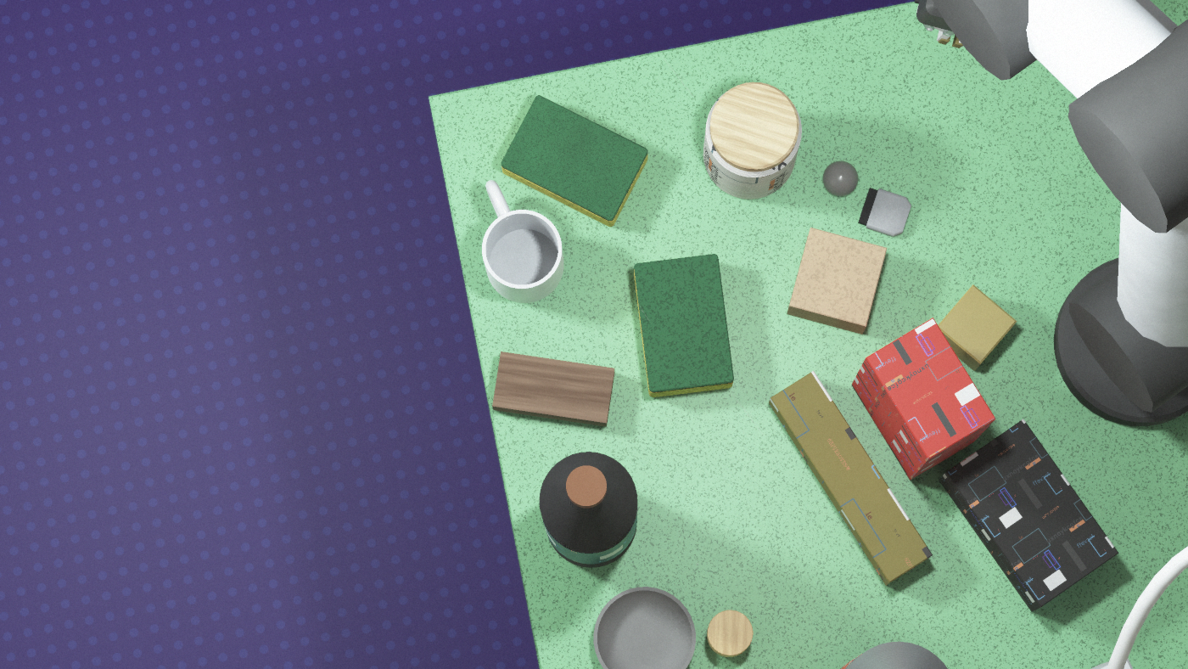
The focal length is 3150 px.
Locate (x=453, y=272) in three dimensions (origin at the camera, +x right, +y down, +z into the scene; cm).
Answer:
(-15.6, -6.8, 350.3)

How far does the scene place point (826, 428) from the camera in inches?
101.87

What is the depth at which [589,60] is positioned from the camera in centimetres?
353.7

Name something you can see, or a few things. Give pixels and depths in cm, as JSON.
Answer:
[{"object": "sponge", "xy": [574, 160], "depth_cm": 262.7}]

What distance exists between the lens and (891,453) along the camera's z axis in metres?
2.62

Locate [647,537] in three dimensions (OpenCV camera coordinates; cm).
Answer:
(4.4, 16.8, 261.4)

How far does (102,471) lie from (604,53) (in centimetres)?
72.6

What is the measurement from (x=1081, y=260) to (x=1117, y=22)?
558mm

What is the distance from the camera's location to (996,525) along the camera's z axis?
8.364ft

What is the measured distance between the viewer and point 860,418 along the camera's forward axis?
262.6 cm

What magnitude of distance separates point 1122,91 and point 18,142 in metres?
1.77

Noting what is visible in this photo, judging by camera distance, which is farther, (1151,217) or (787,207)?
(787,207)

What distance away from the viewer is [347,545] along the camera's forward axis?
346.0 cm

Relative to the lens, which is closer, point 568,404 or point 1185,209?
point 1185,209

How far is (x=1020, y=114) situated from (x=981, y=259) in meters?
0.13

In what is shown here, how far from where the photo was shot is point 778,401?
2.59m

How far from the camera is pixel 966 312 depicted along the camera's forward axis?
2591mm
